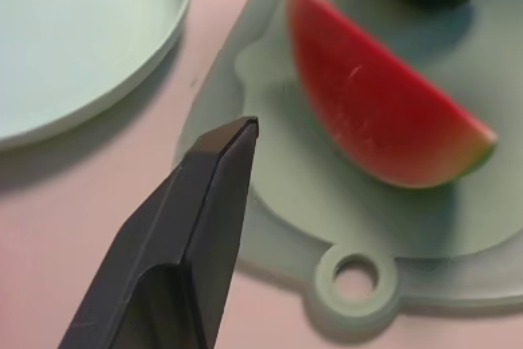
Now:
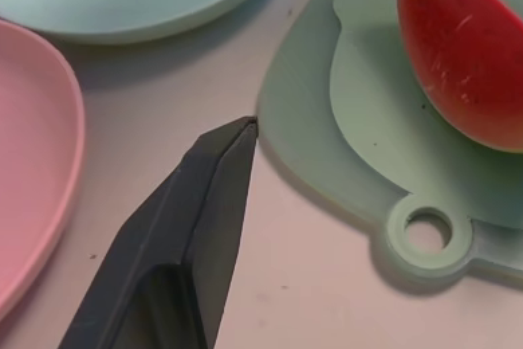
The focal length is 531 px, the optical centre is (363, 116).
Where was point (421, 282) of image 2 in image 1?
[357, 330]
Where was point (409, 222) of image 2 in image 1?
[337, 272]
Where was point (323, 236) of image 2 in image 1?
[255, 304]
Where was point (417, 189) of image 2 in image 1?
[340, 239]
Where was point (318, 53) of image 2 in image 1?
[226, 118]
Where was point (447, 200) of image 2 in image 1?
[369, 244]
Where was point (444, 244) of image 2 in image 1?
[373, 288]
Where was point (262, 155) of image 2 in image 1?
hidden
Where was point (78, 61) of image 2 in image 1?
out of view
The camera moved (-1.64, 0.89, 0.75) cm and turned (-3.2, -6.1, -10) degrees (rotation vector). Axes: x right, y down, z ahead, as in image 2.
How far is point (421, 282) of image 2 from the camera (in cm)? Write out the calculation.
Same point in image 1: (357, 330)
Lens distortion: small
With the camera's turn undone = (357, 330) rotated by (3.2, 6.1, 10) degrees = (379, 297)
Shift in x = 379 − 421 = -42 px
Pixels from centre = 379 − 363 = 16 px
Depth = (focal length × move right − pixels from centre × move ahead) / shift = (531 × (-1.64) − 16 × 0.75) / (-42) = (-870.84 − 12) / (-42) = -882.84 / (-42) = 21.0 cm
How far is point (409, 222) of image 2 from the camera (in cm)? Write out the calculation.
Same point in image 1: (337, 272)
Lens distortion: small
With the camera's turn undone = (337, 272) rotated by (3.2, 6.1, 10) degrees = (370, 238)
Shift in x = 370 − 409 = -39 px
Pixels from centre = 370 − 363 = 7 px
Depth = (focal length × move right − pixels from centre × move ahead) / shift = (531 × (-1.64) − 7 × 0.75) / (-39) = (-870.84 − 5.25) / (-39) = -876.09 / (-39) = 22.5 cm
